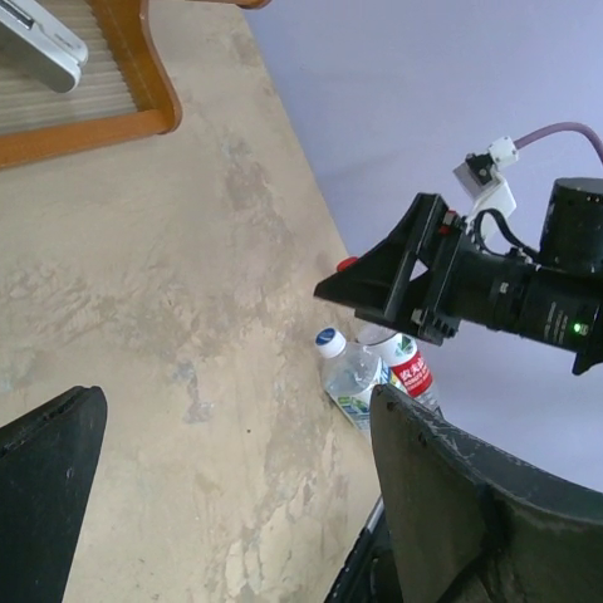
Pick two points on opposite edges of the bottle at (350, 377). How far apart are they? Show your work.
True size ≈ 7.1 cm
Edge pixels: (329, 396), (376, 355)
Size in pixels = √((376 - 329)² + (396 - 355)²) = 62 px
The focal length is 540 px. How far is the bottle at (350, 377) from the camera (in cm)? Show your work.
Distance from the camera = focal length × true size / size in pixels = 540 × 7.1 / 62 = 61.8 cm
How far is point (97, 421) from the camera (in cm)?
14.1
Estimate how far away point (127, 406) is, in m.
0.42
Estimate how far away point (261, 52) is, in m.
0.70
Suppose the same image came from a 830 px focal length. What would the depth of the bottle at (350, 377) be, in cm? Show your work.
Distance from the camera = focal length × true size / size in pixels = 830 × 7.1 / 62 = 95.0 cm
